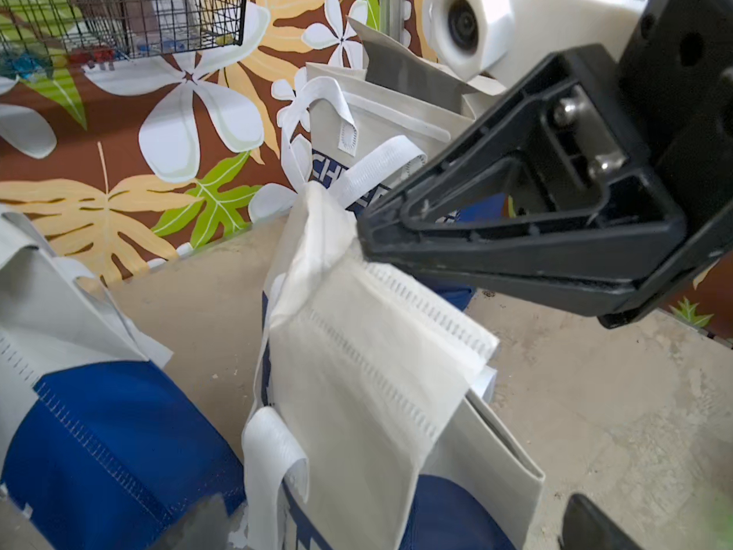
**Question:** How far must the jaws travel forward to reach the level of the white-and-blue fabric takeout bag at pixel <375, 415> in centimeters? Answer in a sentence.
**Answer:** The fingertips would draw level with the white-and-blue fabric takeout bag at pixel <375, 415> after a forward move of 1.8 centimeters.

**Question:** Up or down from the gripper's aim in the wrist cam: how far to the white-and-blue fabric takeout bag at pixel <375, 415> in centimeters? Answer in a sentence.
**Answer:** In the gripper frame, the vertical correction needed to align with the white-and-blue fabric takeout bag at pixel <375, 415> is 1.5 centimeters up.

**Question:** Sideways, where's the white-and-blue fabric takeout bag at pixel <375, 415> compared to the fingertips in centimeters? Answer in a sentence.
**Answer:** Seen from the wrist camera, the white-and-blue fabric takeout bag at pixel <375, 415> is offset from the fingertips by 0.6 centimeters left.

